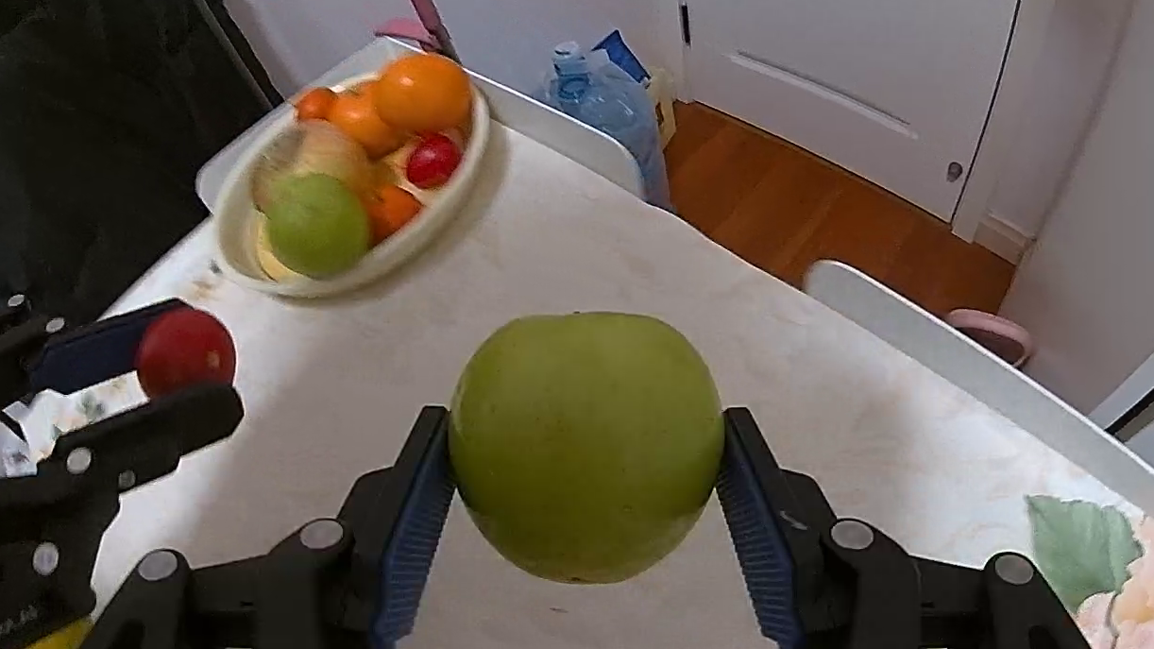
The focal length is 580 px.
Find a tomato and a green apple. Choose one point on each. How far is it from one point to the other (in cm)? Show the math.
Tomato: at (183, 349), depth ≈ 13.0 cm
Green apple: at (582, 421), depth ≈ 9.1 cm
Offset in the image plane ≈ 10.9 cm
Depth offset = 13.0 - 9.1 = 3.9 cm
Straight-line distance = sqrt(offset in the image plane^2 + depth offset^2) = sqrt(10.9^2 + 3.9^2) = 11.6 cm
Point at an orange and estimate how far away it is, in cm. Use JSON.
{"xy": [425, 89], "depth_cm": 31.2}
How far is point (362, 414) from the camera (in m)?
0.260
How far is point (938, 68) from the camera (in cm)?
89.4
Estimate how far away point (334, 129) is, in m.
0.301
